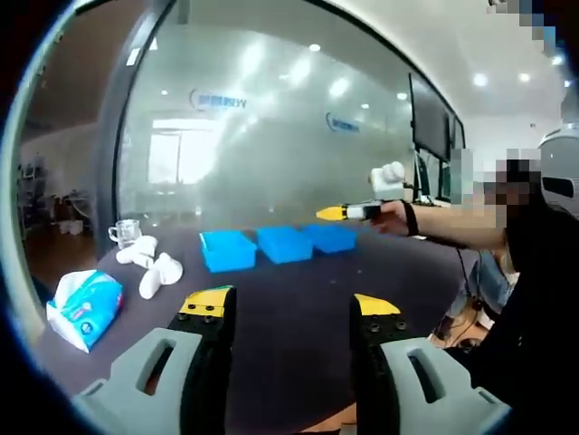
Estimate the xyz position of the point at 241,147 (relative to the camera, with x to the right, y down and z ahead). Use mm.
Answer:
(-212, -249, 708)

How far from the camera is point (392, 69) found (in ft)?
3.627

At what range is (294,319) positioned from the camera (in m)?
0.255

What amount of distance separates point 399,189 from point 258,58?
31.87 inches

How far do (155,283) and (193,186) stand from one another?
1.518 ft

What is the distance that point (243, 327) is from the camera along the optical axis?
227 mm

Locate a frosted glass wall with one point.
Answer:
(271,136)

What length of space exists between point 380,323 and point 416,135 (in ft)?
2.802

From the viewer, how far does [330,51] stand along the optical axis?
2.683ft

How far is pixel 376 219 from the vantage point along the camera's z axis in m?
0.369

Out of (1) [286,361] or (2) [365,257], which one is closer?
(1) [286,361]

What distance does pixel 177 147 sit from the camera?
23.20 inches

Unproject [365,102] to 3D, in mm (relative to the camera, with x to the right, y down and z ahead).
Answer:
(428, -657, 987)

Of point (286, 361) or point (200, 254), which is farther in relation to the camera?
point (200, 254)

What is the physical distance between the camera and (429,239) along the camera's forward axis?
669mm

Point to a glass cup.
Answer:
(127,232)

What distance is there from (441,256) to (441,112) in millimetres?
947

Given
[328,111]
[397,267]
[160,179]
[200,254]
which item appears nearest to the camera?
[397,267]

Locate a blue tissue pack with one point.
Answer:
(84, 308)

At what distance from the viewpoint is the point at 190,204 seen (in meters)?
0.650
